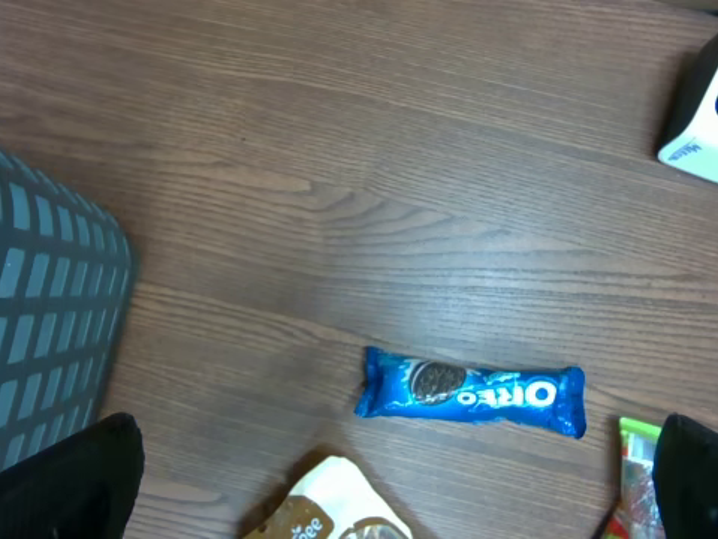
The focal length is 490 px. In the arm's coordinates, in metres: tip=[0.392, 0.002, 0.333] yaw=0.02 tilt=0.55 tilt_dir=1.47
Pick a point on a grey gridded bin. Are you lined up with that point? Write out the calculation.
Grey gridded bin: at (21, 253)
Spot straight below the gripper: (362, 341)
Error right in the image ≈ -0.173 m
Error up in the image ≈ 0.052 m
Image right, in the arm's axes = (cos(yaw), sin(yaw)) = (cos(0.02), sin(0.02)) = (1.000, 0.020)
Image up, in the arm's axes = (-sin(yaw), cos(yaw)) = (-0.020, 1.000)
Move = error right * image right + error up * image up = -0.173 * (1.000, 0.020) + 0.052 * (-0.020, 1.000) = (-0.174, 0.049) m
Goal = tip + move = (0.392, 0.002) + (-0.174, 0.049) = (0.218, 0.051) m
Distance to move = sqrt((-0.174)^2 + 0.049^2) = 0.181 m
Lined up (within 0.02 m)? 0.181 >= 0.02, so no
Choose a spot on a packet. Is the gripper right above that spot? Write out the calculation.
Packet: at (416, 388)
Spot straight below the gripper: (362, 341)
Error right in the image ≈ 0.044 m
Error up in the image ≈ -0.036 m
Image right, in the arm's axes = (cos(yaw), sin(yaw)) = (cos(0.02), sin(0.02)) = (1.000, 0.020)
Image up, in the arm's axes = (-sin(yaw), cos(yaw)) = (-0.020, 1.000)
Move = error right * image right + error up * image up = 0.044 * (1.000, 0.020) + (-0.036) * (-0.020, 1.000) = (0.045, -0.035) m
Goal = tip + move = (0.392, 0.002) + (0.045, -0.035) = (0.437, -0.033) m
Distance to move = sqrt(0.045^2 + (-0.035)^2) = 0.057 m
Lined up (within 0.02 m)? 0.057 >= 0.02, so no
